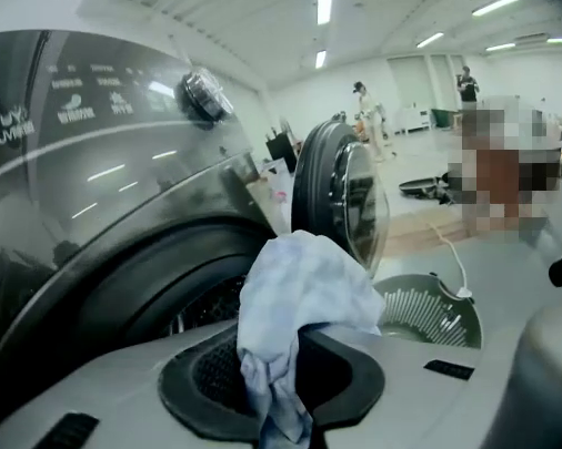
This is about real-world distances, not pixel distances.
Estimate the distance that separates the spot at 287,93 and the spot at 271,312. 608.6 centimetres
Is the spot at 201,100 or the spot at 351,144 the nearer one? the spot at 201,100
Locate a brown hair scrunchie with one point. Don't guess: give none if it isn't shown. none
